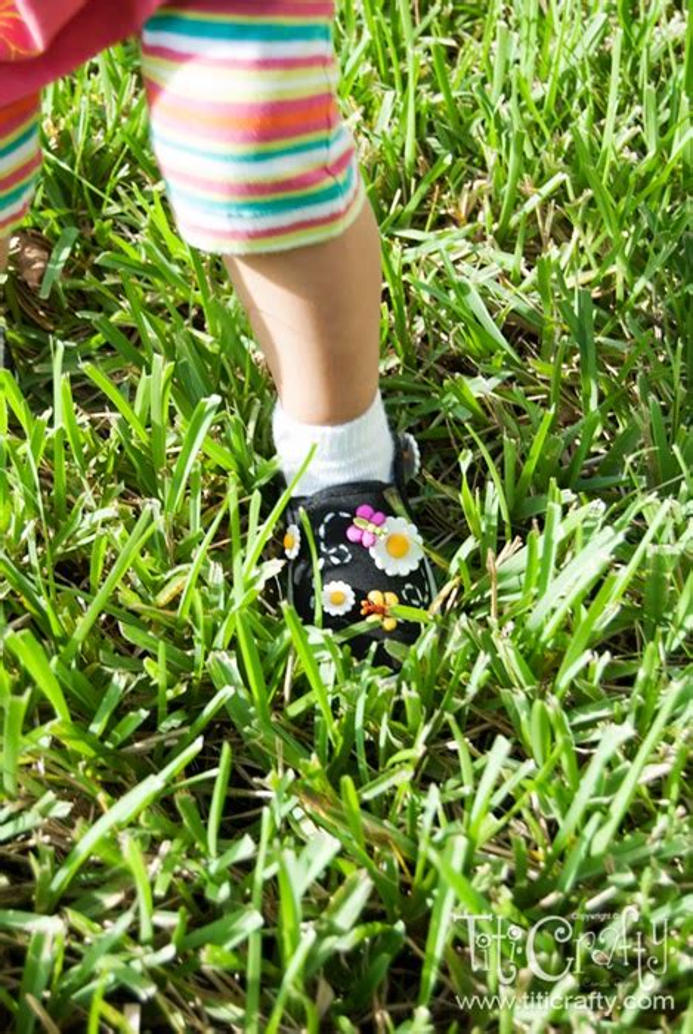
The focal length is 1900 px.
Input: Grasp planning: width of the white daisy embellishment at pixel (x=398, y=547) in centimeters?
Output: I'd say 2.4 cm.
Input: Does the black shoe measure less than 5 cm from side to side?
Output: no
